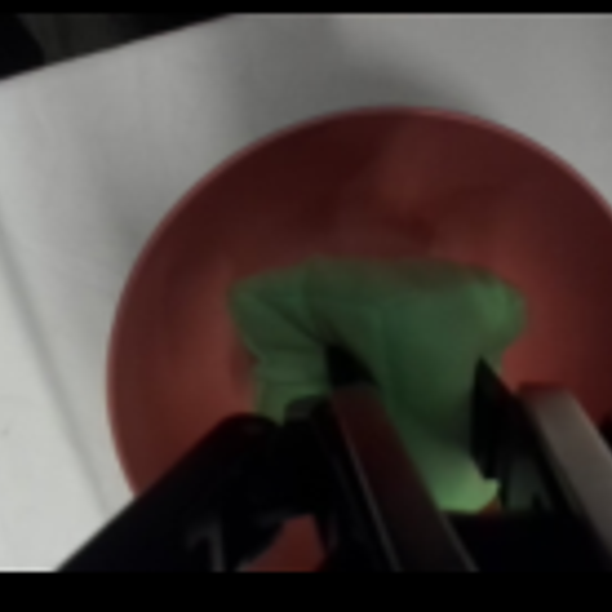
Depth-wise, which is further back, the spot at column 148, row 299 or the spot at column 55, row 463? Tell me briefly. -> The spot at column 55, row 463 is farther.
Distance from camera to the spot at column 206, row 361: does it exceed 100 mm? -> yes
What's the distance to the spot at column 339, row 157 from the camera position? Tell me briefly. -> Its depth is about 177 mm.
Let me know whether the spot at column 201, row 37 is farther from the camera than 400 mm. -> no
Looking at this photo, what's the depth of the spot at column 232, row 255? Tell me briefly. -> Approximately 202 mm.
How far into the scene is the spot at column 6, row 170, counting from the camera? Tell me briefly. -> 205 mm, roughly.
